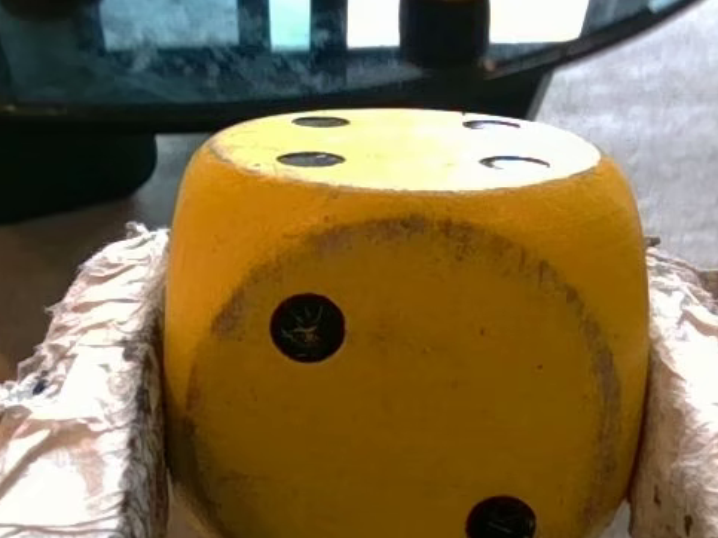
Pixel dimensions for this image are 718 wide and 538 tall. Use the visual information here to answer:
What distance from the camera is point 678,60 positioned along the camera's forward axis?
1.275 m

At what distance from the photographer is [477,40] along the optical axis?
0.531 meters

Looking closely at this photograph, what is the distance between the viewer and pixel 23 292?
0.953m

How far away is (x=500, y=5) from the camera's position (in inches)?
22.02

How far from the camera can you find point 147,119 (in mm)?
480

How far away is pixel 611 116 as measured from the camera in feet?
3.871

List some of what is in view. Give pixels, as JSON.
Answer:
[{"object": "yellow die", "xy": [403, 363]}]

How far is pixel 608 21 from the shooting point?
0.551m
